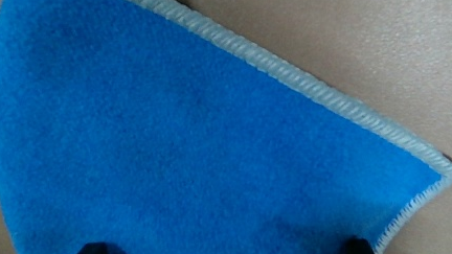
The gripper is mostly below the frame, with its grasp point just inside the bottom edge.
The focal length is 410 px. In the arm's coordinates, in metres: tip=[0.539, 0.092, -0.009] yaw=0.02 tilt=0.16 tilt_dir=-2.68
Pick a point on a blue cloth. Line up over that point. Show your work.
Blue cloth: pixel (144, 133)
Spot straight below the gripper: (229, 246)
Error right in the picture ≈ -0.022 m
Error up in the picture ≈ 0.053 m
Picture right, in the arm's axes = (cos(yaw), sin(yaw)) = (cos(0.02), sin(0.02)) = (1.000, 0.020)
Picture up, in the arm's axes = (-sin(yaw), cos(yaw)) = (-0.020, 1.000)
Move = error right × picture right + error up × picture up = -0.022 × (1.000, 0.020) + 0.053 × (-0.020, 1.000) = (-0.023, 0.053) m
Goal = tip + move = (0.539, 0.092) + (-0.023, 0.053) = (0.516, 0.145) m
Length of the move = √((-0.023)² + 0.053²) = 0.058 m
Lined up already (within 0.02 m)? 0.058 ≥ 0.02, so no
